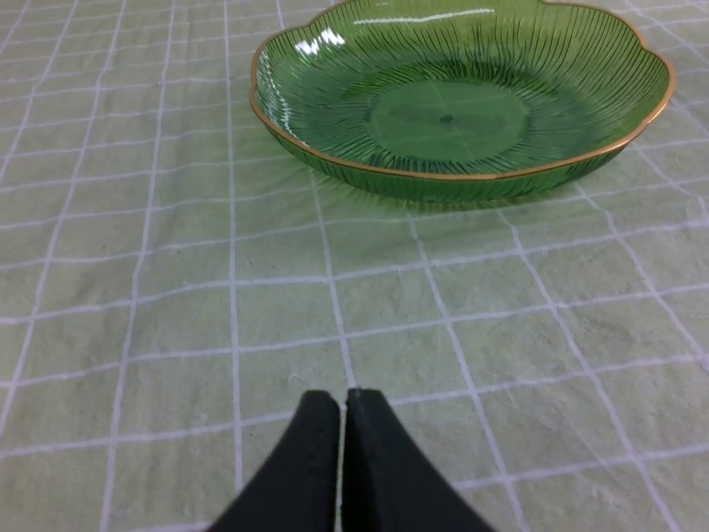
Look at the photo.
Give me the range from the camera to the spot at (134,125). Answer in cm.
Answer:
~45.6 cm
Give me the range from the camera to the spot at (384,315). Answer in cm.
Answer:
~31.0 cm
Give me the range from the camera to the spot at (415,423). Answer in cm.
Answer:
~26.4 cm
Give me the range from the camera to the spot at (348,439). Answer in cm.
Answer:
~9.7 cm
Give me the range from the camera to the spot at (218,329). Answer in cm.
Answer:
~30.6 cm
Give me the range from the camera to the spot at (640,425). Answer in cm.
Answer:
~26.0 cm
